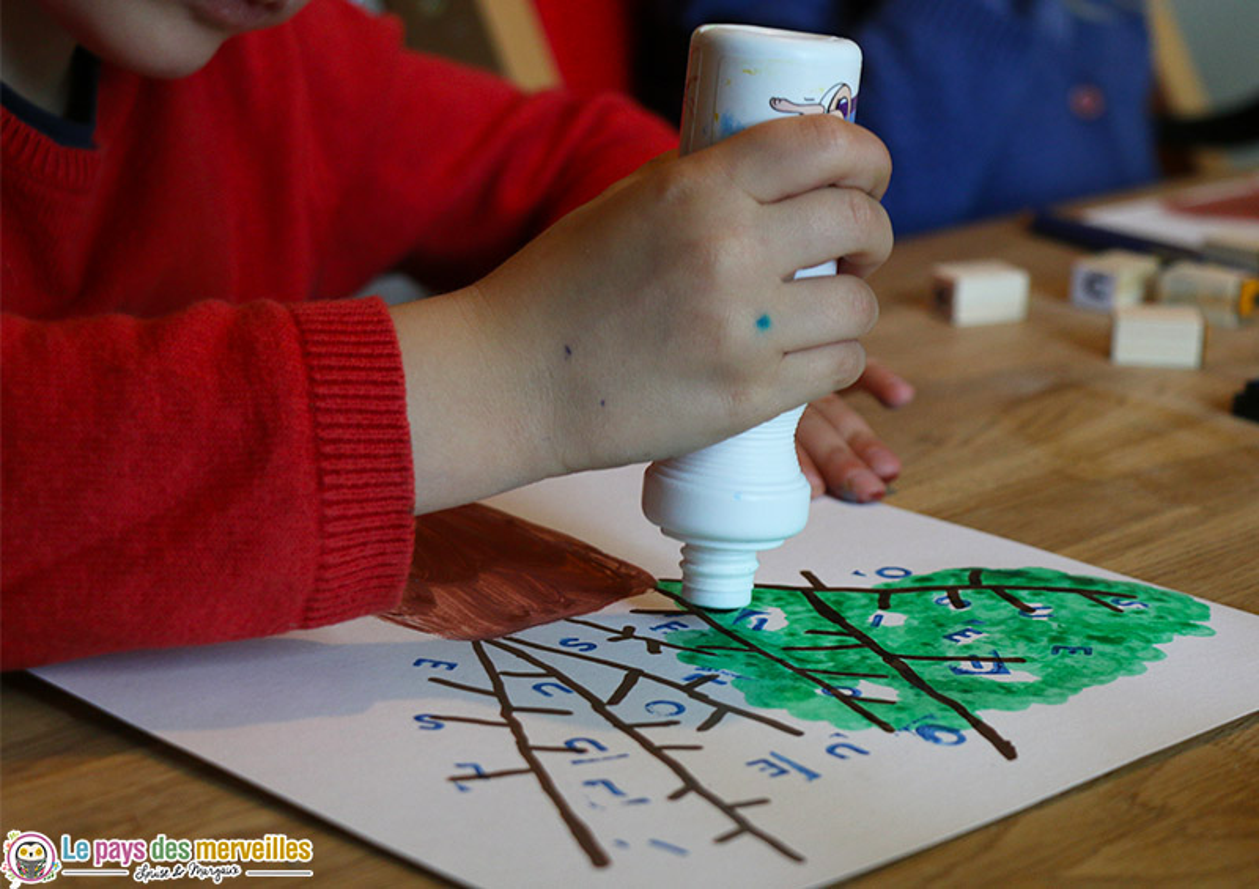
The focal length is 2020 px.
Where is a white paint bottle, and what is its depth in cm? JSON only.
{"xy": [756, 460], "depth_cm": 45.7}
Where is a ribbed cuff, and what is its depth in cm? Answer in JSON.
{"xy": [359, 457], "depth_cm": 43.9}
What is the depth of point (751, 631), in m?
0.469
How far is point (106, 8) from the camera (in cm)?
50.4
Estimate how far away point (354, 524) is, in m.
0.440
